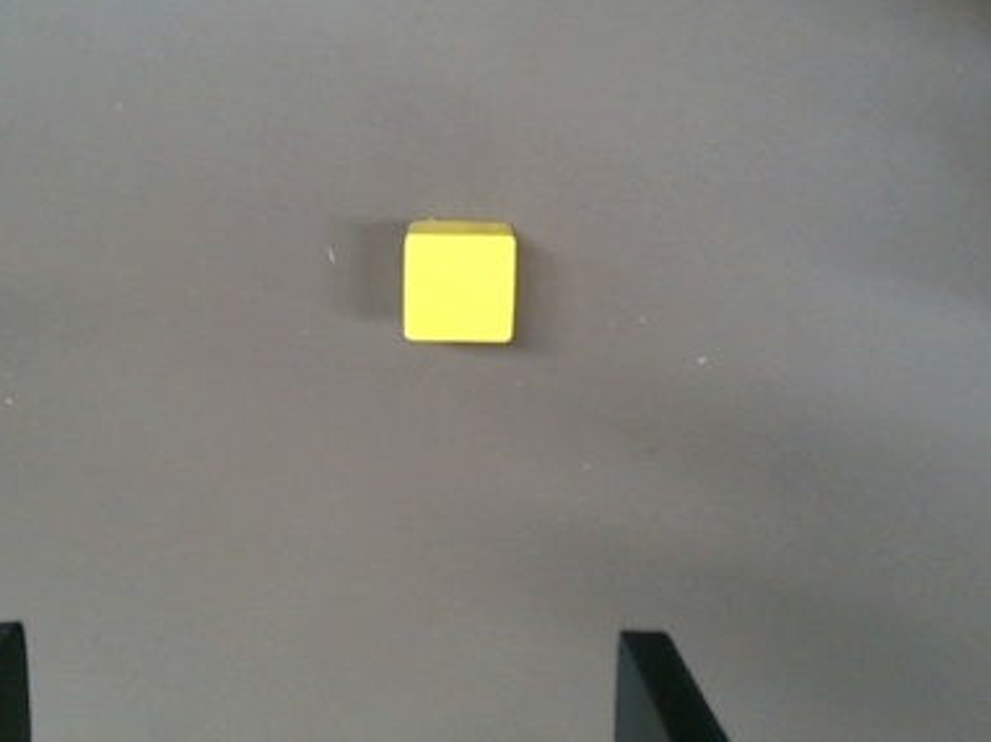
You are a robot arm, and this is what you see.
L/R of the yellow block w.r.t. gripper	right
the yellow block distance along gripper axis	30.1 cm
